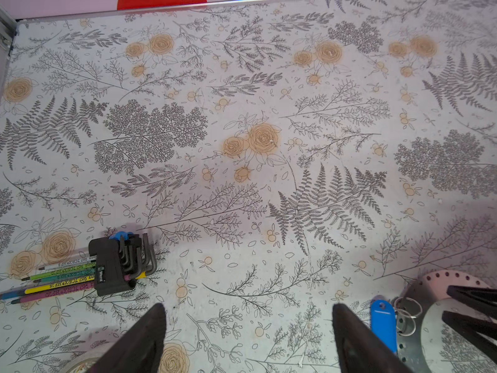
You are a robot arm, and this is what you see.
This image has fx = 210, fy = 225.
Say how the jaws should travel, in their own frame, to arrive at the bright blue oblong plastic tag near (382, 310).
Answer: 142 mm to the right, 112 mm down and 84 mm forward
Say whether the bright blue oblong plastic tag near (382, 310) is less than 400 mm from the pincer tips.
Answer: Yes
